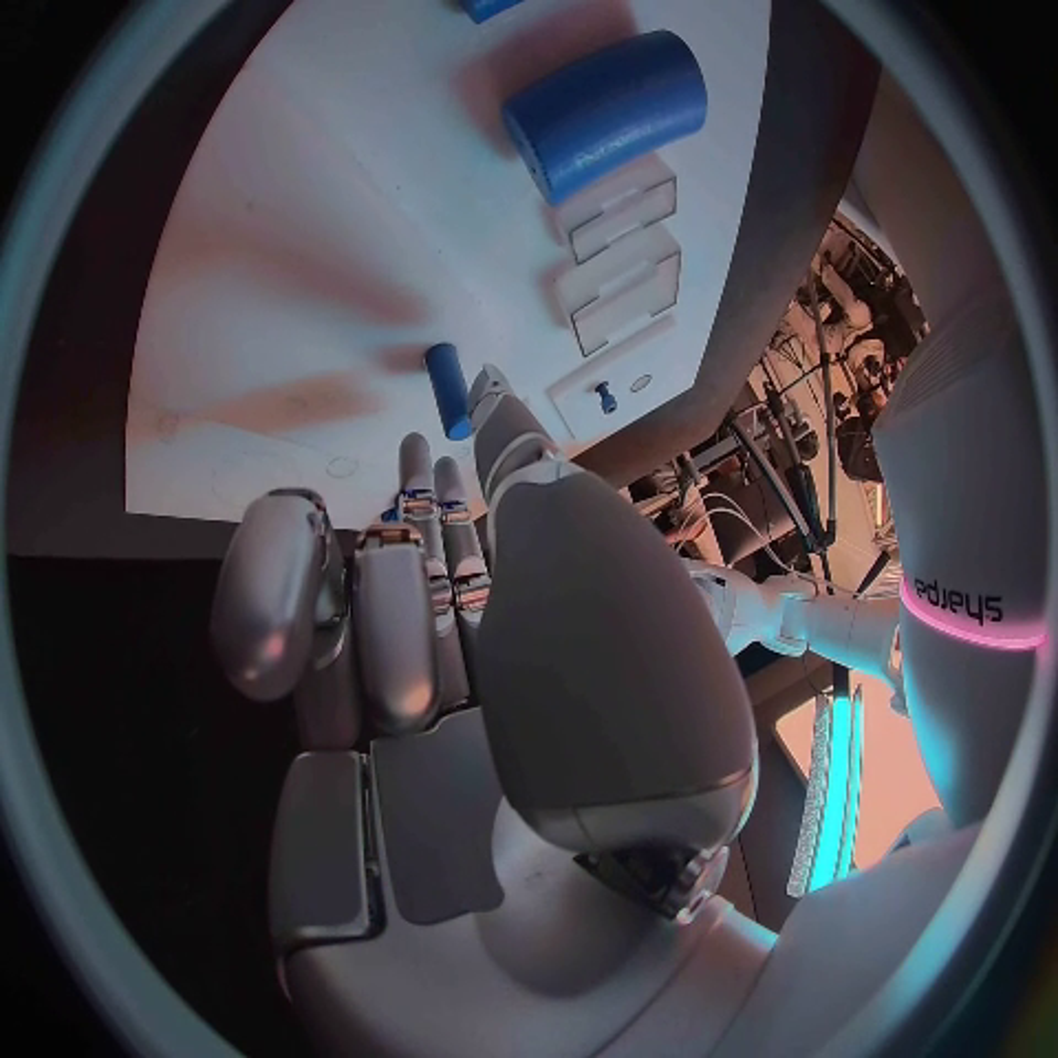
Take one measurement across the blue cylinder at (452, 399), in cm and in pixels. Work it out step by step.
Actual size ≈ 4.5 cm
Opposite edges: (437, 344), (463, 440)
Size in the image = sqrt((463 - 437)^2 + (440 - 344)^2) = 99 px
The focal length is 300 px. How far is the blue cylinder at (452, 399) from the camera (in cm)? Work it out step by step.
Depth = focal length * actual size / size in the image = 300 * 4.5 / 99 = 13.6 cm
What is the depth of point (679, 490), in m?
1.391
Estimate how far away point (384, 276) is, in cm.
9.7
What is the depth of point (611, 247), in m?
0.111
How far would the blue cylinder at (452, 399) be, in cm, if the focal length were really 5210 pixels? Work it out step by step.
Depth = focal length * actual size / size in the image = 5210 * 4.5 / 99 = 236.8 cm
